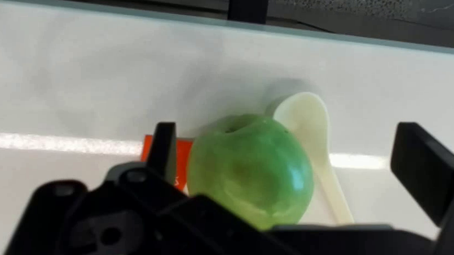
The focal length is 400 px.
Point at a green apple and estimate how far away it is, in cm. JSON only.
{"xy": [250, 169], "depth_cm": 19.9}
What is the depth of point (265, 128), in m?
0.215
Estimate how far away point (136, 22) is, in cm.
23.0
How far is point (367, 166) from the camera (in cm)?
28.2
